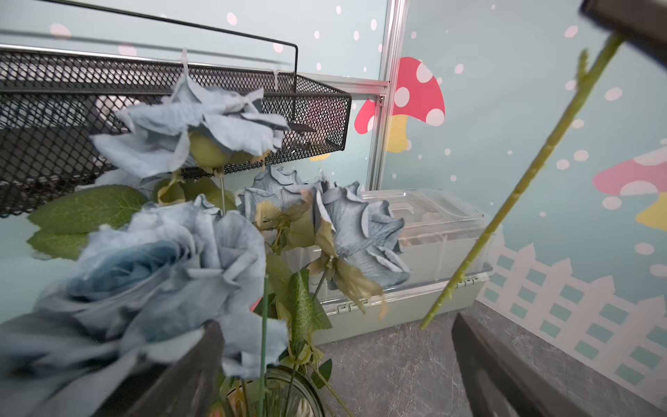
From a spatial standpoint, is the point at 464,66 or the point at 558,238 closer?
the point at 558,238

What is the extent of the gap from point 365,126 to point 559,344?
668 millimetres

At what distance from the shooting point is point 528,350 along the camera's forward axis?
1.514 ft

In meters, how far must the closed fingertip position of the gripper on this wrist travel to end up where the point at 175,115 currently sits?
0.131

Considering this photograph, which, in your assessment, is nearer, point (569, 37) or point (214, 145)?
point (214, 145)

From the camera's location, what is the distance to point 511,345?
46.8cm

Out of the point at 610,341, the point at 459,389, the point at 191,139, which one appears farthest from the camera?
the point at 610,341

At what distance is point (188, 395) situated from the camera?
7.6 cm

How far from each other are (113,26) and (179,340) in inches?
15.55

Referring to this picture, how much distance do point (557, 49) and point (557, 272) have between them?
0.407 metres

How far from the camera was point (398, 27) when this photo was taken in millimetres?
591

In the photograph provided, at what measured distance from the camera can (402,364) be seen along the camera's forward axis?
0.419 metres

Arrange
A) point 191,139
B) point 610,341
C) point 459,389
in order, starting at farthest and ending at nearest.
1. point 610,341
2. point 459,389
3. point 191,139

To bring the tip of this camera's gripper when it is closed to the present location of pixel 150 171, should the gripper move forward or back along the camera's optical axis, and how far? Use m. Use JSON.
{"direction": "forward", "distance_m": 0.027}

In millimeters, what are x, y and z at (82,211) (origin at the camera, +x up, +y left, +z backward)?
(-5, 150, -137)

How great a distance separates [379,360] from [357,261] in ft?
1.212

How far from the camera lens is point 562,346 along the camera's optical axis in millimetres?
512

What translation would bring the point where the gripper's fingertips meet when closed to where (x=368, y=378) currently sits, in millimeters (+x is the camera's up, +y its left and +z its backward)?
(-229, -54, -300)

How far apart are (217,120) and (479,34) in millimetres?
585

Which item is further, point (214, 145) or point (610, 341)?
point (610, 341)

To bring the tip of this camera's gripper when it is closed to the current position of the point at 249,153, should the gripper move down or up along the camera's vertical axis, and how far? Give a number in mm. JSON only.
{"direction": "up", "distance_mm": 78}

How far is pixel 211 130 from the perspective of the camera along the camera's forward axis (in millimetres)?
128

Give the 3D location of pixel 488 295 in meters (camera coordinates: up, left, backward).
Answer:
(-0.226, -0.393, -0.604)

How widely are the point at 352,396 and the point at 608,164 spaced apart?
56.5 centimetres

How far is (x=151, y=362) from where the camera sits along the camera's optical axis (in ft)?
0.256

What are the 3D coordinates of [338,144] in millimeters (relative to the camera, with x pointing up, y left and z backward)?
(92, -3, -390)

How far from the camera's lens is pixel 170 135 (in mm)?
126
